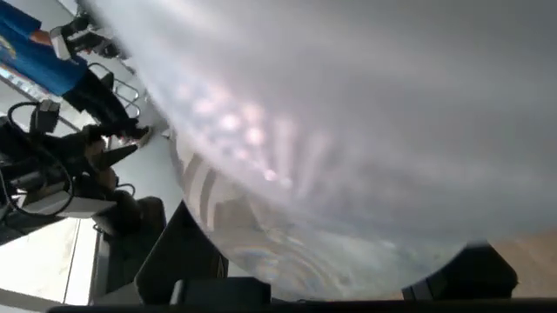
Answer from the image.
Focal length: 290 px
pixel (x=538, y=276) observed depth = 333 millimeters
